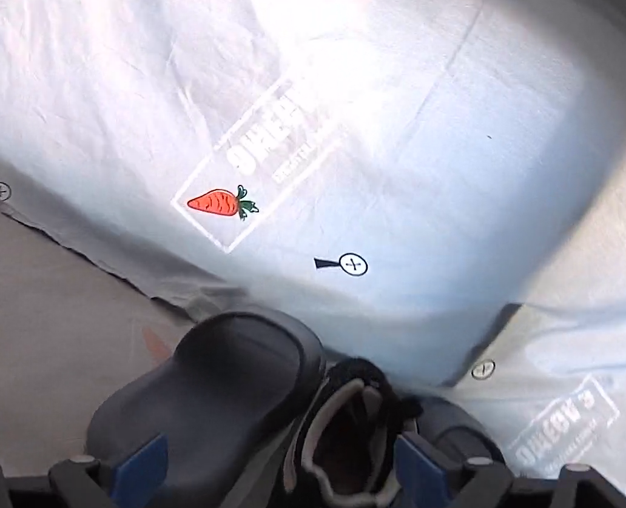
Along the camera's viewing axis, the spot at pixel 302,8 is 35.1 cm out.
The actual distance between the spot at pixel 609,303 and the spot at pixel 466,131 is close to 22.4 cm.
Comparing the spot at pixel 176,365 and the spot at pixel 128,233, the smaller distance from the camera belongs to the spot at pixel 176,365.
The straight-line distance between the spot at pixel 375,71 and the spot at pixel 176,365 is 28.4 cm.
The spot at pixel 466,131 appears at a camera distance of 36.2 cm.
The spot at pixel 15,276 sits 34.3 cm from the camera.
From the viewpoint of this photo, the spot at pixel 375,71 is 36.0 cm away.
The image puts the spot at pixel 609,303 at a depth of 38.5 cm.
